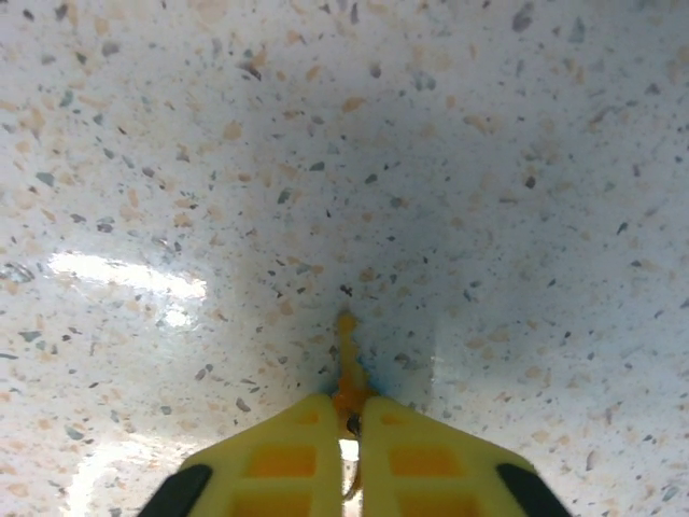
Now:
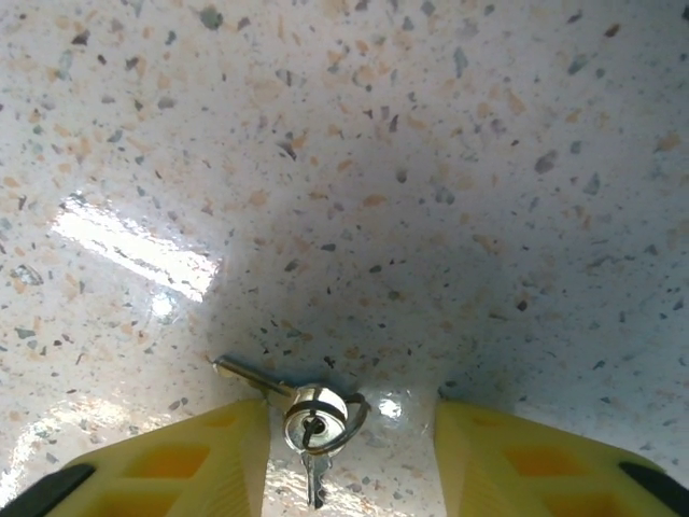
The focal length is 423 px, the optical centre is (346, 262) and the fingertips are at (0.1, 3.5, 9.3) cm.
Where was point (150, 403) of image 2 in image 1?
[175, 378]
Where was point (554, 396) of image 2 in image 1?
[584, 272]
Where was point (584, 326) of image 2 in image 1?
[598, 190]
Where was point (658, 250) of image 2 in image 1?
[660, 88]
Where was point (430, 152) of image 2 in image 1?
[399, 36]
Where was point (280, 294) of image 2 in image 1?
[279, 230]
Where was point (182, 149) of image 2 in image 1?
[140, 96]
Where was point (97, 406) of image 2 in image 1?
[123, 394]
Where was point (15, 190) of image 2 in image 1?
out of view
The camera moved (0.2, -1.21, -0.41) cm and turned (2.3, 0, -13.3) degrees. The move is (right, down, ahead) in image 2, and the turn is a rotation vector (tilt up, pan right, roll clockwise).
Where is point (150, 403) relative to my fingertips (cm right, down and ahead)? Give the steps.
In image 1: (175, 378)
Lens distortion: small
Without the rotation = (175, 378) rotated by (-2.3, 0, 13.3) degrees = (149, 353)
Parallax in y = 353 - 403 = -50 px
Pixels from centre = 353 - 262 = 91 px
Depth = (focal length · move down - pixels from centre · move ahead) / parallax = (423 · (-1.21) - 91 · (-0.41)) / (-50) = (-511.83 - (-37.31)) / (-50) = -474.52 / (-50) = 9.5 cm
Right of the camera = (x - centre x) · depth / focal length = (150 - 346) · 9.5 / 423 = -4.4 cm
Down from the camera = (y - centre y) · depth / focal length = (403 - 262) · 9.5 / 423 = 3.2 cm
From the fingertips = (right, down, depth) - fingertips = (-4.4, 3.2, 9.5) - (0.1, 3.5, 9.3) = (-4.5, -0.3, 0.2) cm
Would the fingertips close on that exact spot? maybe
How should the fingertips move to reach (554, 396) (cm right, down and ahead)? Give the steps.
In image 1: (584, 272)
Lens distortion: small
Without the rotation = (584, 272) rotated by (-2.3, 0, 13.3) degrees = (574, 344)
Parallax in y = 344 - 396 = -52 px
Pixels from centre = 344 - 262 = 82 px
Depth = (focal length · move down - pixels from centre · move ahead) / parallax = (423 · (-1.21) - 82 · (-0.41)) / (-52) = (-511.83 - (-33.62)) / (-52) = -478.21 / (-52) = 9.2 cm
Right of the camera = (x - centre x) · depth / focal length = (554 - 346) · 9.2 / 423 = 4.5 cm
Down from the camera = (y - centre y) · depth / focal length = (396 - 262) · 9.2 / 423 = 2.9 cm
From the fingertips = (right, down, depth) - fingertips = (4.5, 2.9, 9.2) - (0.1, 3.5, 9.3) = (4.4, -0.6, -0.1) cm
Would the fingertips close on that exact spot? maybe
